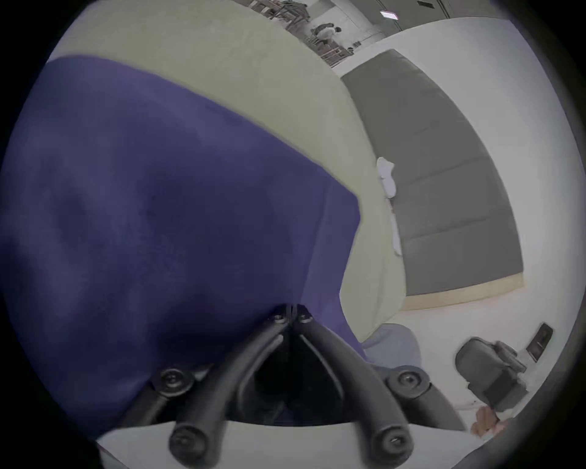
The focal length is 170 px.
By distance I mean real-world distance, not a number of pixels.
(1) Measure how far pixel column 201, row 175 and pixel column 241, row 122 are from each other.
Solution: Straight line: 0.066 metres.
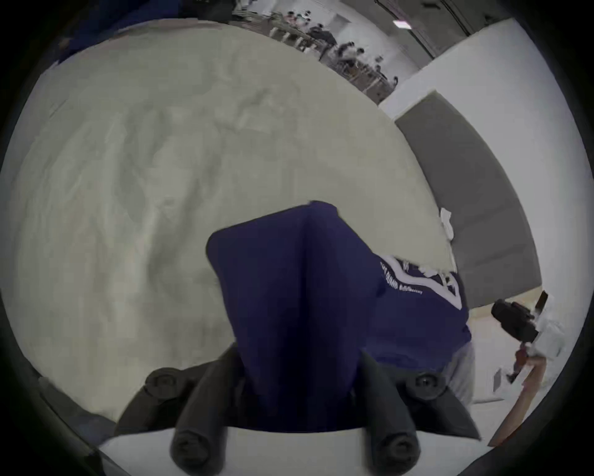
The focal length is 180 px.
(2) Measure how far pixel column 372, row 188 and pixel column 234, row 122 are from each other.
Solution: Straight line: 0.222 metres.
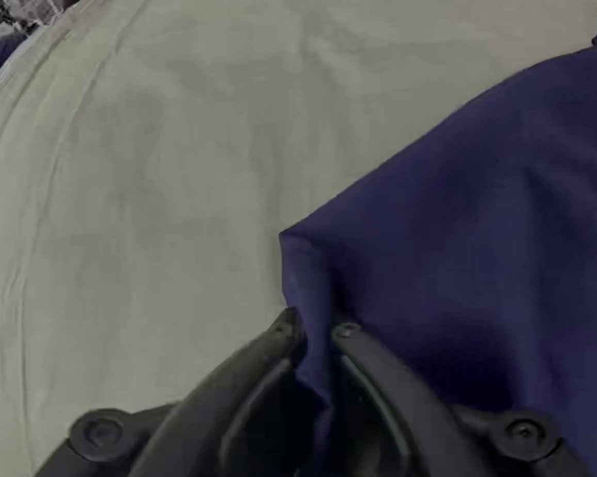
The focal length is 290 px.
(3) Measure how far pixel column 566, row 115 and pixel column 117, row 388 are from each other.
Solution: Straight line: 0.288 metres.
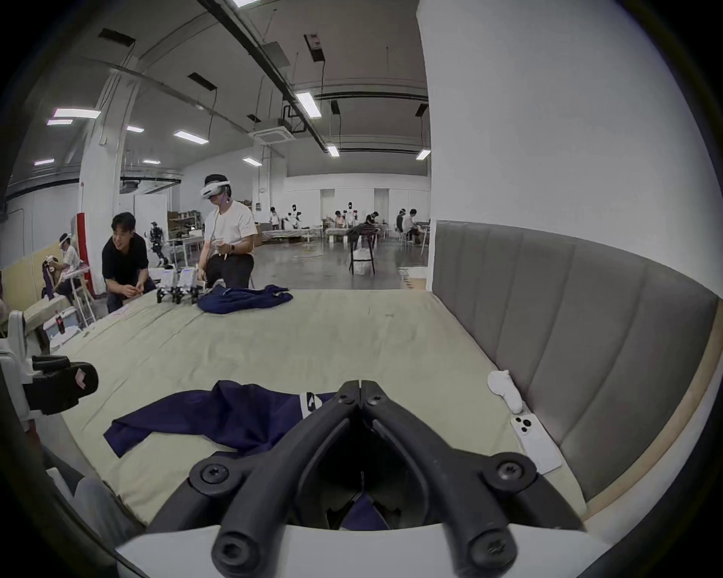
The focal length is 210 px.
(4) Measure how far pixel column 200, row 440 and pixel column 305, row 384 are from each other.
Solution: Straight line: 0.281 metres.
